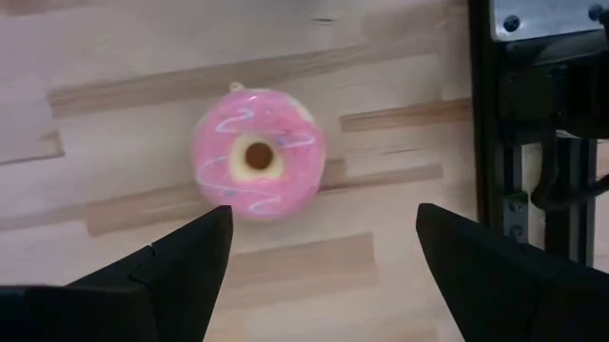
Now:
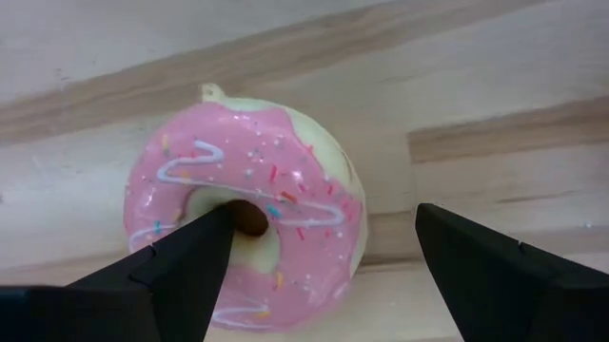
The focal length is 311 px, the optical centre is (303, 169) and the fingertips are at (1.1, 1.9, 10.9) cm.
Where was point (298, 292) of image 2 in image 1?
[295, 184]
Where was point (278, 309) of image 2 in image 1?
[285, 197]
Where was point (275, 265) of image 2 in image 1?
[281, 172]
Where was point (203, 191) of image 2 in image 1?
[241, 137]
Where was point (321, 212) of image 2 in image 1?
[304, 138]
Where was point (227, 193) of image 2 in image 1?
[254, 137]
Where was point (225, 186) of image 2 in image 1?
[255, 131]
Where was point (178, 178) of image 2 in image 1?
[229, 129]
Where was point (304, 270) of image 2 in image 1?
[297, 171]
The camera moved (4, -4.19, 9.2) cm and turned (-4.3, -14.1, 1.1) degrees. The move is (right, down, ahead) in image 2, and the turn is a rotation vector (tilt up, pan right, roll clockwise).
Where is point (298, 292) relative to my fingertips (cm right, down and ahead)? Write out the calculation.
Same point in image 1: (295, 184)
Lens distortion: small
With the camera's turn undone = (295, 184) rotated by (4.3, 14.1, -1.1) degrees = (373, 160)
Shift in y = 160 - 292 = -132 px
Pixels from centre = 160 - 169 = -9 px
Depth = (focal length * move down - pixels from centre * move ahead) / shift = (311 * (-4.19) - (-9) * 9.2) / (-132) = (-1303.09 - (-82.8)) / (-132) = -1220.29 / (-132) = 9.2 cm
Right of the camera = (x - centre x) * depth / focal length = (298 - 303) * 9.2 / 311 = -0.1 cm
Down from the camera = (y - centre y) * depth / focal length = (292 - 169) * 9.2 / 311 = 3.6 cm
Offset = (right, down, depth) - fingertips = (-0.1, 3.6, 9.2) - (1.1, 1.9, 10.9) = (-1.2, 1.7, -1.7) cm
Is that point where the fingertips would close? maybe
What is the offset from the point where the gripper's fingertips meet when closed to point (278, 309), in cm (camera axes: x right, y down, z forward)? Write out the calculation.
Same point in image 1: (285, 197)
Lens distortion: small
With the camera's turn undone = (285, 197) rotated by (4.3, 14.1, -1.1) degrees = (363, 173)
Shift in y = 173 - 309 = -136 px
Pixels from centre = 173 - 169 = 4 px
Depth = (focal length * move down - pixels from centre * move ahead) / shift = (311 * (-4.19) - 4 * 9.2) / (-136) = (-1303.09 - 36.8) / (-136) = -1339.89 / (-136) = 9.9 cm
Right of the camera = (x - centre x) * depth / focal length = (278 - 303) * 9.9 / 311 = -0.8 cm
Down from the camera = (y - centre y) * depth / focal length = (309 - 169) * 9.9 / 311 = 4.5 cm
Offset = (right, down, depth) - fingertips = (-0.8, 4.5, 9.9) - (1.1, 1.9, 10.9) = (-1.9, 2.6, -1.0) cm
Is that point where the fingertips would close? no
